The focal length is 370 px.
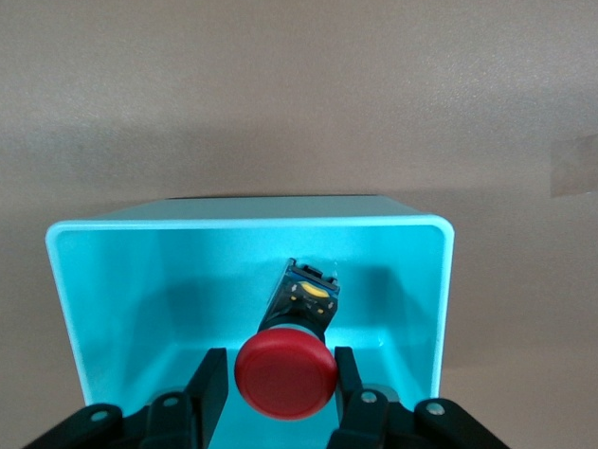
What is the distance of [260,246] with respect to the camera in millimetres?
202

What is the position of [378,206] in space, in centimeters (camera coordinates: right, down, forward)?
(3.3, -0.8, 15.4)

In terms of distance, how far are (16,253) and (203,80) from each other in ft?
0.481

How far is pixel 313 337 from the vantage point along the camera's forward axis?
0.134 m

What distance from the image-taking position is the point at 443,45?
0.172 meters

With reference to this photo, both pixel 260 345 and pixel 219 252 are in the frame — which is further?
pixel 219 252

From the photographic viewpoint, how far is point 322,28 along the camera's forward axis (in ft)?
0.565

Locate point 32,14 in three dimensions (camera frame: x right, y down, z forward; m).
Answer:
(-0.125, -0.099, 0.175)

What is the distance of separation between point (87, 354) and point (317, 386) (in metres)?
0.092

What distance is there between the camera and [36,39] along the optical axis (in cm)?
17.8

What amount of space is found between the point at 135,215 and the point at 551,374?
25.0cm

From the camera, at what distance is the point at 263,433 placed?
6.59 inches

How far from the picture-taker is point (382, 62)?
0.175 meters

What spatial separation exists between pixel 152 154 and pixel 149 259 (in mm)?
54

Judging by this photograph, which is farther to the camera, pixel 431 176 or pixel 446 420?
pixel 431 176

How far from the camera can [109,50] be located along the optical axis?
178 mm

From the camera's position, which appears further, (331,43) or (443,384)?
(443,384)

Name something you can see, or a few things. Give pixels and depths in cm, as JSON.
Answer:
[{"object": "cyan tray", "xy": [100, 282], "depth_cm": 15.3}, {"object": "red button", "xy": [285, 372], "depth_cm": 13.2}]
